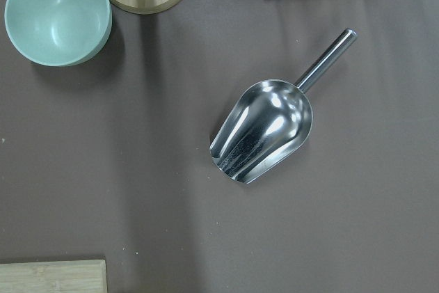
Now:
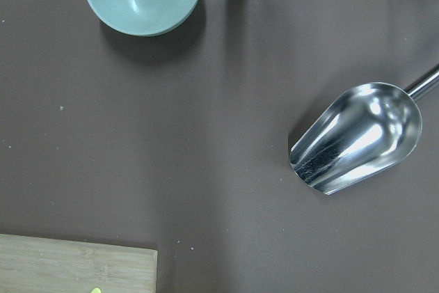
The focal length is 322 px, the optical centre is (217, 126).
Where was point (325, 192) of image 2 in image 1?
[247, 182]
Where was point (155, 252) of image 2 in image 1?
[102, 261]
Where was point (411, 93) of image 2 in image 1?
[299, 86]
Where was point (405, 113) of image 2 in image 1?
[301, 103]
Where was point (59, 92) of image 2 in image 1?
[0, 126]
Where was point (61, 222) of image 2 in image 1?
[12, 246]
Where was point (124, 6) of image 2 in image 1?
[49, 42]
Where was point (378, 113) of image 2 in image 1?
[279, 105]
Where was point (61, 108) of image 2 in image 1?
[3, 140]
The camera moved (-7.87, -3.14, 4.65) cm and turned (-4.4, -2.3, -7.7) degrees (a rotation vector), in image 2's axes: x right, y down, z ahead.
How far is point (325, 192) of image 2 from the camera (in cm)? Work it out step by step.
In image 1: (247, 182)
Lens distortion: small
With the camera's turn undone = (247, 182) rotated by (4.4, 2.3, 7.7) degrees = (254, 161)
Disparity in x = 254 - 325 = -71 px
Pixels from centre = 254 - 217 = 37 px
Depth = (focal length * move right - pixels from centre * move ahead) / disparity = (322 * (-7.87) - 37 * 4.65) / (-71) = (-2534.14 - 172.05) / (-71) = -2706.19 / (-71) = 38.1 cm
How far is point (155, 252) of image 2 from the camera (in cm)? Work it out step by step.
In image 1: (102, 261)
Lens distortion: small
With the camera's turn undone = (102, 261) rotated by (4.4, 2.3, 7.7) degrees = (105, 216)
Disparity in x = 105 - 155 = -50 px
Pixels from centre = 105 - 217 = -112 px
Depth = (focal length * move right - pixels from centre * move ahead) / disparity = (322 * (-7.87) - (-112) * 4.65) / (-50) = (-2534.14 - (-520.8)) / (-50) = -2013.34 / (-50) = 40.3 cm
